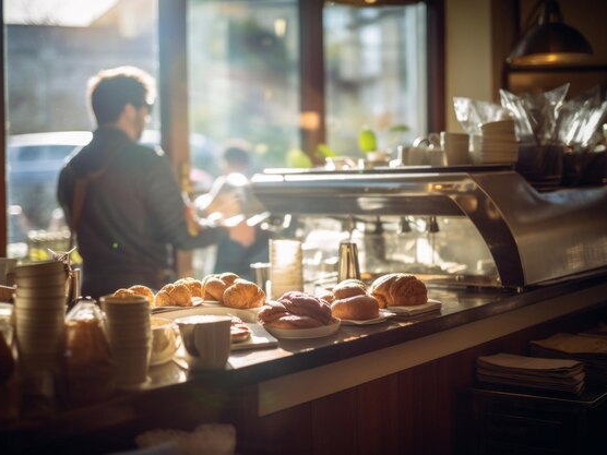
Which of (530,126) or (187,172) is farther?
(187,172)

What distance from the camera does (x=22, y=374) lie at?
1488 millimetres

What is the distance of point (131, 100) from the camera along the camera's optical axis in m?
3.39

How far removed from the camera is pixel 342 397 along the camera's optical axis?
2101 mm

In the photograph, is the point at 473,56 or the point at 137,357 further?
the point at 473,56

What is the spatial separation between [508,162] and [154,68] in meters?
2.33

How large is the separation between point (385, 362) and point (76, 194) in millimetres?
1665

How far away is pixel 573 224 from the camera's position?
3.00 meters

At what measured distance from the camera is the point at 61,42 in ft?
13.9

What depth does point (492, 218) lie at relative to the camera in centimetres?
260

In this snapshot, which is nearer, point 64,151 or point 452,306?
point 452,306

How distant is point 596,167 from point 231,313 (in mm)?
2043

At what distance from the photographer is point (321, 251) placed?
3.31 metres

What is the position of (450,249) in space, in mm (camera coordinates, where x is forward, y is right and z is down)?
(2945, 541, 81)

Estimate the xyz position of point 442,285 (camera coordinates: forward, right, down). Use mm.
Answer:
(2925, 510, 212)

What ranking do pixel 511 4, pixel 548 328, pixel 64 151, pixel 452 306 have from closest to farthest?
pixel 452 306 → pixel 548 328 → pixel 64 151 → pixel 511 4

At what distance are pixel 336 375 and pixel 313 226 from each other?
4.95 ft

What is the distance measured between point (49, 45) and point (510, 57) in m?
2.41

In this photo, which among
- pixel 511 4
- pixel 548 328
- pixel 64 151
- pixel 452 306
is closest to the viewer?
pixel 452 306

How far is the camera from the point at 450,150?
117 inches

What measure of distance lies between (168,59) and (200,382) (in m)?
3.14

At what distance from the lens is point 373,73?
5.53m

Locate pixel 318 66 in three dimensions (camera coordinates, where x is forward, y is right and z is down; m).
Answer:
(5.12, 0.09, -1.04)
